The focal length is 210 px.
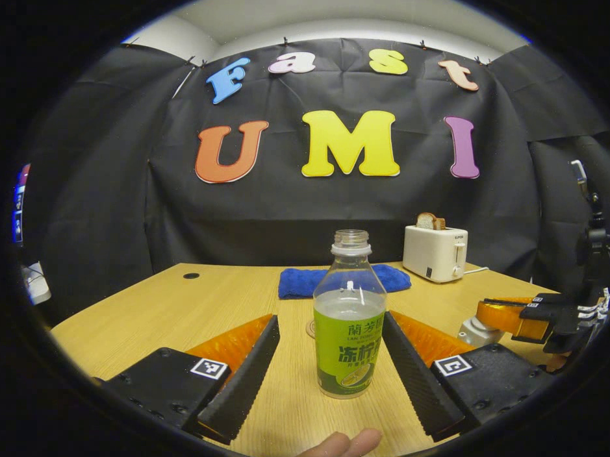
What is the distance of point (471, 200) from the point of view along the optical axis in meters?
0.61

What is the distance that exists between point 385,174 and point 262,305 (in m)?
0.58

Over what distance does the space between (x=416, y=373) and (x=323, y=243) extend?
0.62 m

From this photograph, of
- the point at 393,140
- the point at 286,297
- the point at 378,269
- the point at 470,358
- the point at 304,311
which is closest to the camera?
the point at 470,358

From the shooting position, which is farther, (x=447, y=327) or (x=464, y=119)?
(x=464, y=119)

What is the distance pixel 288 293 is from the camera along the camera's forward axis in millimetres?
419

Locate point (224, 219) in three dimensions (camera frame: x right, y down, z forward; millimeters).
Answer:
(-288, -36, 701)

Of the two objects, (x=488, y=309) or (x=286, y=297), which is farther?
(x=286, y=297)

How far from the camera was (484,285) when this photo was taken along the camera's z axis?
0.36m

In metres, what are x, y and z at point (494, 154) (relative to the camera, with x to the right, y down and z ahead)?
(0.798, -0.379, 0.552)

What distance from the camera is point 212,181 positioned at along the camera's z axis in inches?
27.70

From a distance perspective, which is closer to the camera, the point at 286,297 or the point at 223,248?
the point at 286,297

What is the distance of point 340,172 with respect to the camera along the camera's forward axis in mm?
658

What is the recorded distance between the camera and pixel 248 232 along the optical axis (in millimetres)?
700

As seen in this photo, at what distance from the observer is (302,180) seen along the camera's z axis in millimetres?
671

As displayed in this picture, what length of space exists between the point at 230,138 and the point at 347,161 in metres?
0.45

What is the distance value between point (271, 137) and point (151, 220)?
0.62 m

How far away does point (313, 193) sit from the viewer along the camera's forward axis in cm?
66.9

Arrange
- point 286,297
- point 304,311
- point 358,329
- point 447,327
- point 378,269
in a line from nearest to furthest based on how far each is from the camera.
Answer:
point 358,329 → point 447,327 → point 304,311 → point 286,297 → point 378,269

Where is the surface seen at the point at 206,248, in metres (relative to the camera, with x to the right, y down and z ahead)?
(-0.374, 0.085, 0.722)

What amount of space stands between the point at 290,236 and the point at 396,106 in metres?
0.69

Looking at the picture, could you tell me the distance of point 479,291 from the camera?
336 mm

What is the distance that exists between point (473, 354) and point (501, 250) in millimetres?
882
